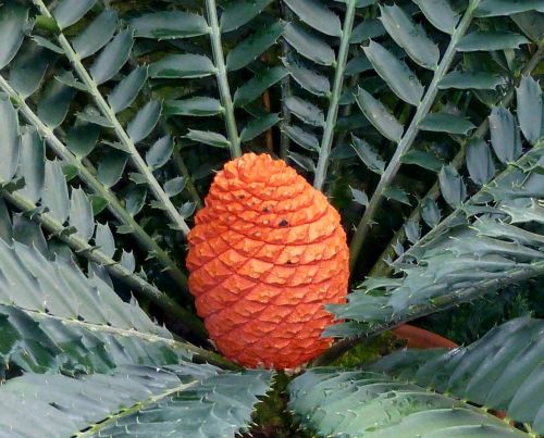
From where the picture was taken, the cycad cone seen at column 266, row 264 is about 188 centimetres away.
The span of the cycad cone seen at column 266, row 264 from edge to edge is 26 centimetres.
